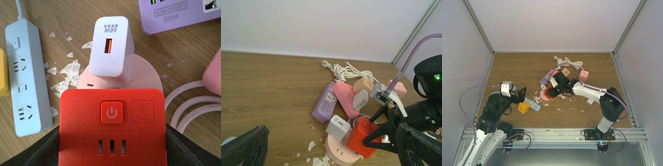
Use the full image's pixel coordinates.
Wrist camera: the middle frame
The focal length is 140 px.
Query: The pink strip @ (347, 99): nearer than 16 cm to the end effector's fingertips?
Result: No
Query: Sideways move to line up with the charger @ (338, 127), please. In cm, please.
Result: 1.7 cm to the right
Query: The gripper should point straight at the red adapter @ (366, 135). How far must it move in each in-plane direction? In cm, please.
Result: 7.6 cm to the right / 15.3 cm down
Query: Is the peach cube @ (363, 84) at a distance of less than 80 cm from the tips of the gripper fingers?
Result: Yes
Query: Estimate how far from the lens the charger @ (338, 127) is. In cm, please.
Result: 32.6 cm
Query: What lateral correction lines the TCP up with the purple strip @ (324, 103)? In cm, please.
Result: 2.0 cm to the left
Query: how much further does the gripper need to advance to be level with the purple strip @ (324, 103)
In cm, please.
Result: 28.2 cm
